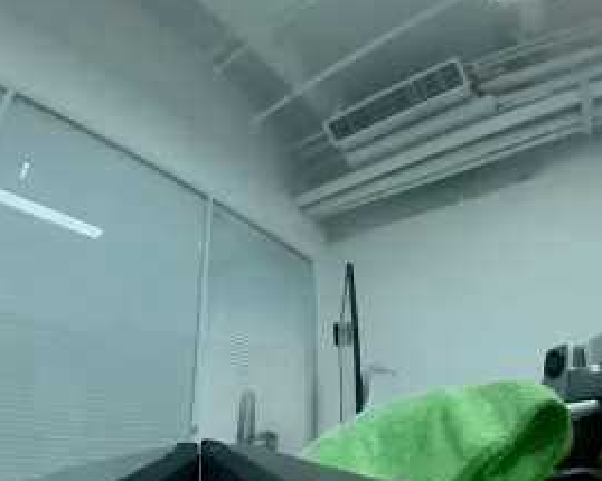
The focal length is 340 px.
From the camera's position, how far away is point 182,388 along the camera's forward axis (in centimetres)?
129.4

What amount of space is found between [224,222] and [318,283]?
101.3 centimetres

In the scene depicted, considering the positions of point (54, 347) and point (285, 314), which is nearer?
point (54, 347)

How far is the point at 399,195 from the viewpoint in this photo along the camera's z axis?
106.09 inches

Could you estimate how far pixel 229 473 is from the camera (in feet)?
0.268

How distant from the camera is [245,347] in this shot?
5.616 feet

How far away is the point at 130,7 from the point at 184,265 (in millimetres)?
1649

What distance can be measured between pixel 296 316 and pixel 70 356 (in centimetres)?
150.3

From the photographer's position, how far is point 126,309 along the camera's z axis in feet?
3.845

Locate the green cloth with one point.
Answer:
(446,437)

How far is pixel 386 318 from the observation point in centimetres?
232.6

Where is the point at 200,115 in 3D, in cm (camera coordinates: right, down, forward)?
(-57.2, -77.4, 194.5)

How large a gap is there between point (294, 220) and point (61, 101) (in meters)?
1.723

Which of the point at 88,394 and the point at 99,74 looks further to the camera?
the point at 99,74

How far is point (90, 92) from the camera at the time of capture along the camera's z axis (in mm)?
1297

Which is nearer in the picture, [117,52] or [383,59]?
[117,52]

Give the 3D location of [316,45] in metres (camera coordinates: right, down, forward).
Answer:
(0.154, -1.245, 2.117)

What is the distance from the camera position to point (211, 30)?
2.031 m
